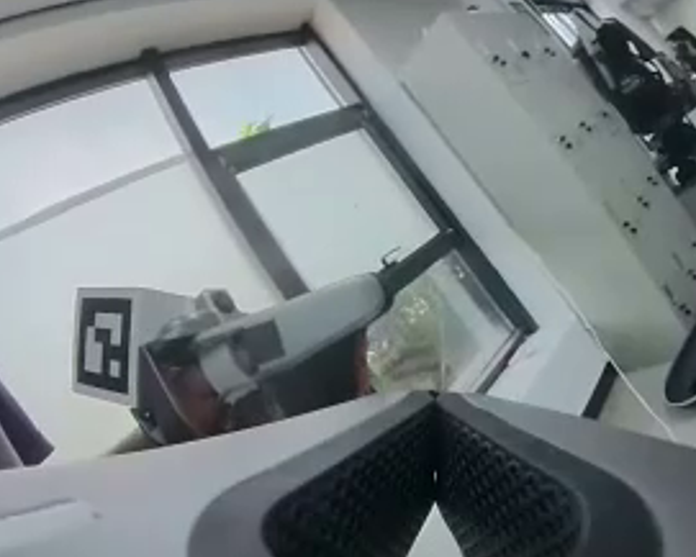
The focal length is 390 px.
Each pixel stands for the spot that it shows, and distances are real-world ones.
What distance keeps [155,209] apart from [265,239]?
47.1 cm

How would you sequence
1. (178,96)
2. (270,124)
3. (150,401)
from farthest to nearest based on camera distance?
1. (270,124)
2. (178,96)
3. (150,401)

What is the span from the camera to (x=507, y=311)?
194.8cm

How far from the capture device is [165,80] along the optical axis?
162.6 cm

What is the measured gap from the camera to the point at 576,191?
1346mm

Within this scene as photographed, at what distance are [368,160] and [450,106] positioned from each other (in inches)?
20.49

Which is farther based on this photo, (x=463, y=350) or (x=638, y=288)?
(x=463, y=350)

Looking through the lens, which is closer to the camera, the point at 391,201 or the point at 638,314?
the point at 638,314

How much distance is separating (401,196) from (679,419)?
5.158 ft

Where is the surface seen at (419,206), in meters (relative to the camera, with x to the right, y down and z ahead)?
(0.364, -0.365, 1.952)

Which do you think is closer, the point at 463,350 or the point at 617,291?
the point at 617,291

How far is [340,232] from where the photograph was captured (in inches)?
68.80

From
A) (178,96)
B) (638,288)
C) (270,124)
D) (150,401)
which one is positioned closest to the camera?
(150,401)

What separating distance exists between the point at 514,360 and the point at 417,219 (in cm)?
85.2

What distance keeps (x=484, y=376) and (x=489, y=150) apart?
1.066m

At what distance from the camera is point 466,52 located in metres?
1.379

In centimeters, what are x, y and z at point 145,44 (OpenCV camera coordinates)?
(-101.4, -104.2, 159.7)

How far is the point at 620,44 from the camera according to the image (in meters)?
1.921

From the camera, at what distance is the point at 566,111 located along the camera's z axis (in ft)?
4.792

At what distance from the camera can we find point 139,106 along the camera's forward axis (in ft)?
5.350

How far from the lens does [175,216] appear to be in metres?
1.561

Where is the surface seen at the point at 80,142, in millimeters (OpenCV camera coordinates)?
(-1154, -517, 1490)

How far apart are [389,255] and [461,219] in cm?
45.1
